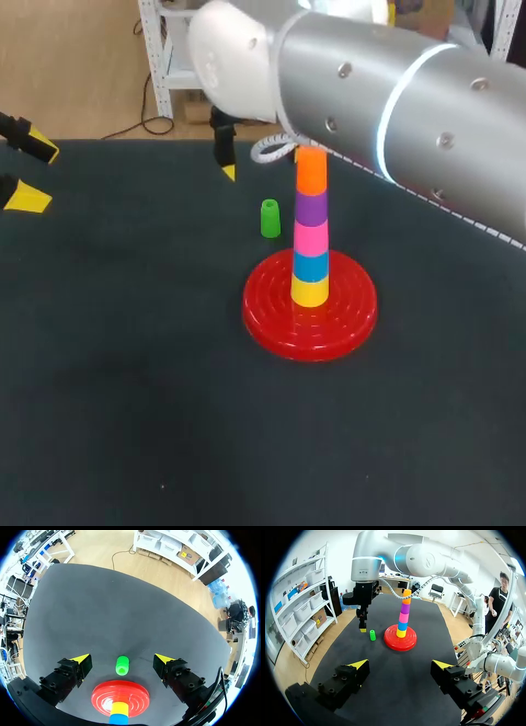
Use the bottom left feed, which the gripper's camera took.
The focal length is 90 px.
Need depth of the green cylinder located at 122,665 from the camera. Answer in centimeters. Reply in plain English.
From where the picture was taken, the green cylinder located at 122,665 is about 14.4 centimeters away.

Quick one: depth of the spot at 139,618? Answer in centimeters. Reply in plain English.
Along the camera's viewing axis, the spot at 139,618 is 20.0 centimeters out.

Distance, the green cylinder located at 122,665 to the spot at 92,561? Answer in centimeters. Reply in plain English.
The green cylinder located at 122,665 and the spot at 92,561 are 149.5 centimeters apart.

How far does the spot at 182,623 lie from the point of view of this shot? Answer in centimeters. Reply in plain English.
The spot at 182,623 lies at roughly 19.9 centimeters from the camera.

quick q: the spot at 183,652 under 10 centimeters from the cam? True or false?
false

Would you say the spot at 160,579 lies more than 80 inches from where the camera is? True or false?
false

